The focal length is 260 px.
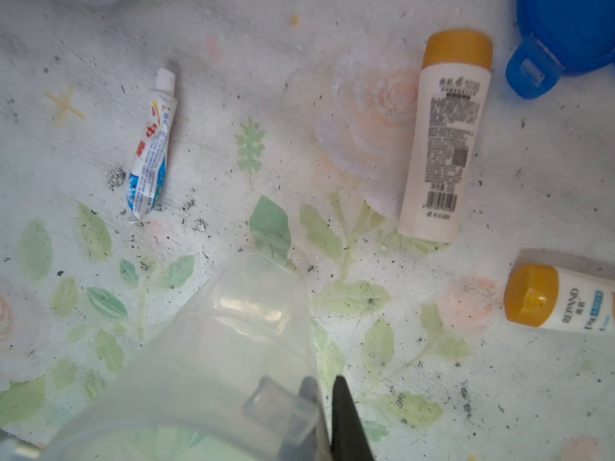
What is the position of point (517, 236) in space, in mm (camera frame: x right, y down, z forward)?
(162, 5, 191)

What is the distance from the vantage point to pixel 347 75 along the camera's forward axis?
191 mm

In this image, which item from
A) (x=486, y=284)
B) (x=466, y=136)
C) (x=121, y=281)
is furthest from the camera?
(x=121, y=281)

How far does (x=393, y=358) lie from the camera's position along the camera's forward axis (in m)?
0.210

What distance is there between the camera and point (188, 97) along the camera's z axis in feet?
0.666

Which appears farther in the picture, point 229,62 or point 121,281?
point 121,281

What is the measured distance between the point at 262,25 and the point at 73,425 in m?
0.352

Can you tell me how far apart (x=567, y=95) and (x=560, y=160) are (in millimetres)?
42

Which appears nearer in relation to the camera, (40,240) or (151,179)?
(151,179)

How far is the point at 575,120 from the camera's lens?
0.588 ft

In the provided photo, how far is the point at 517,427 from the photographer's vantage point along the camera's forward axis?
20.6 cm

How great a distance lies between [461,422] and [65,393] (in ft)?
1.162

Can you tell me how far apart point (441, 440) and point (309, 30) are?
0.327m

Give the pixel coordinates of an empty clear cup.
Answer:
(239, 327)

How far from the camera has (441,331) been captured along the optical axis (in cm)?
20.4

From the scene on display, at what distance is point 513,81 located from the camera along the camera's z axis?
0.173 meters

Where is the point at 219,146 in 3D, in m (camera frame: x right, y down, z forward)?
(-0.067, -0.059, 0.205)

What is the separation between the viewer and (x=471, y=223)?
0.193m
